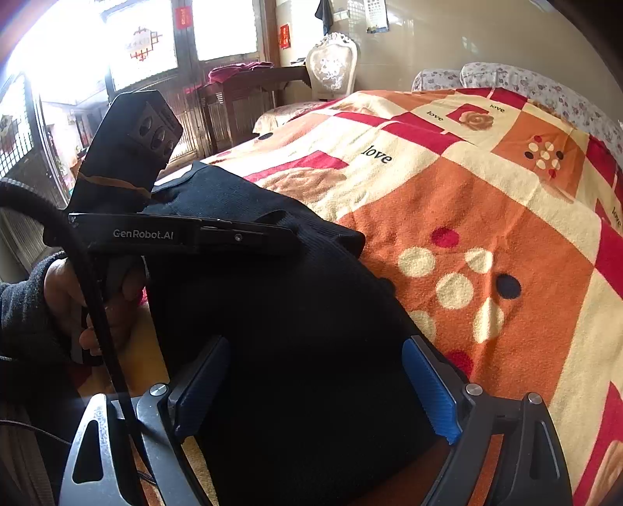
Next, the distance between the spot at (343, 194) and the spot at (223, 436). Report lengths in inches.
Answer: 10
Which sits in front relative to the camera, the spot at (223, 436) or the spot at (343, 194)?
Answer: spot at (223, 436)
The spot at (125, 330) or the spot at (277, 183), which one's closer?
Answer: spot at (125, 330)
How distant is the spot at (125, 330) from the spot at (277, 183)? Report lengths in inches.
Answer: 10
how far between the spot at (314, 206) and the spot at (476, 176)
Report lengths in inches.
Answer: 8
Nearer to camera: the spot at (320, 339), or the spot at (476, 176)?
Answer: spot at (320, 339)
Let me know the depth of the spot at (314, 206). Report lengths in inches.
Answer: 10
